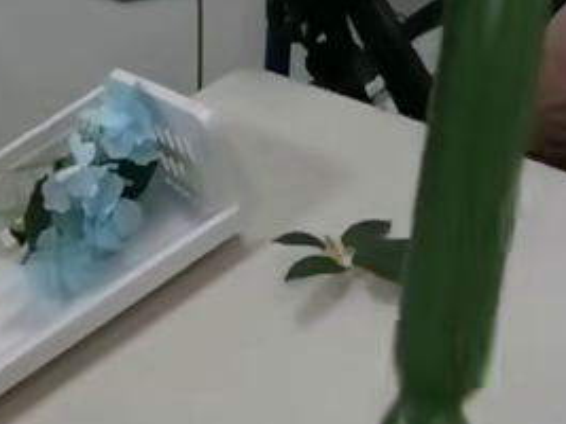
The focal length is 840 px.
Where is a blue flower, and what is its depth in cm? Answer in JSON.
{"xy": [121, 121], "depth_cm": 79.0}
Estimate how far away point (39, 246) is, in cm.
76.9
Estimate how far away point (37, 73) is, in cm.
237.9
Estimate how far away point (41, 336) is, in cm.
70.8
